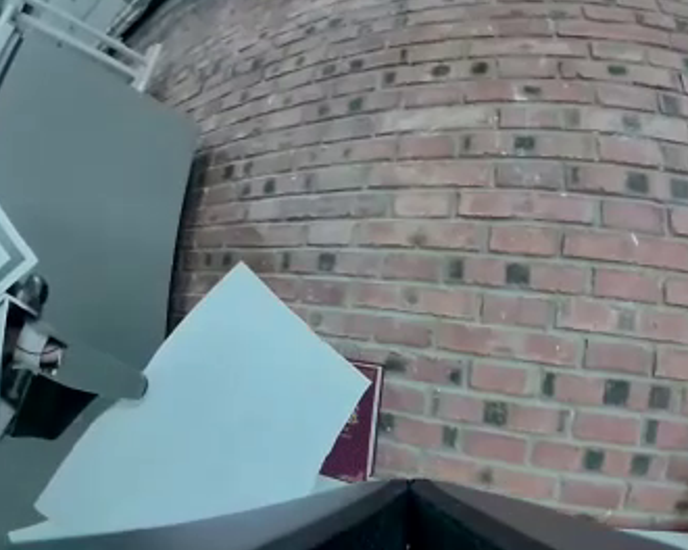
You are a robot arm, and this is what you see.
The depth of the spot at 228,184 exceeds that of the spot at 520,419 by 41.6 cm.
Comparing the spot at 380,273 and the spot at 601,292, the more distant object is the spot at 380,273.
The spot at 380,273 and the spot at 611,446 sit about 49.9 cm from each other.
Along the camera's viewing axis, the spot at 465,413 is 45.8 cm out.
The distance between the lens and the spot at 380,546 is 7.4 cm.
Measured from the camera, the spot at 611,446 is 32.9 cm away.
The vector from the spot at 465,413 to the spot at 520,419 has a length of 9.1 cm.
